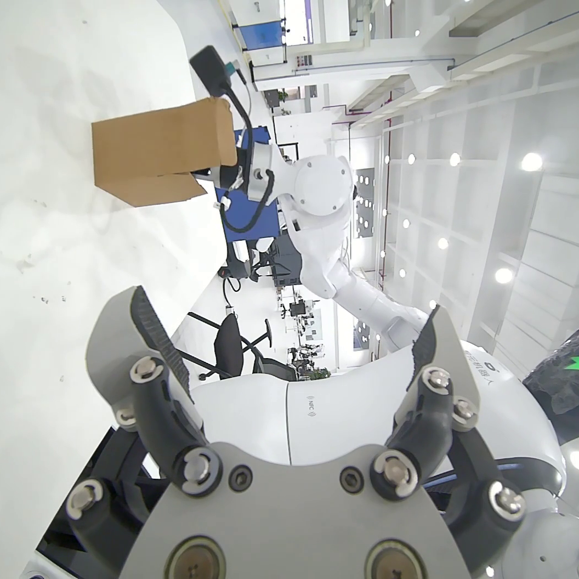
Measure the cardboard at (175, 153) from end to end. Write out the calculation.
Physical size ≈ 17.1 cm
Endpoints: (94, 170), (234, 141)
Size in pixels = sqrt((234 - 94)^2 + (170 - 141)^2) = 143 px
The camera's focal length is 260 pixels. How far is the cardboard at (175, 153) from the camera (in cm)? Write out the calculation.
Distance from the camera = focal length * physical size / size in pixels = 260 * 17.1 / 143 = 31.1 cm
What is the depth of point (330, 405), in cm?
43.2
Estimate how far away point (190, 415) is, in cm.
7.8
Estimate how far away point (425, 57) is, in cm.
410.9
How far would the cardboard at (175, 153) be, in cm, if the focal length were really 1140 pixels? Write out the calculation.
Distance from the camera = focal length * physical size / size in pixels = 1140 * 17.1 / 143 = 136.3 cm
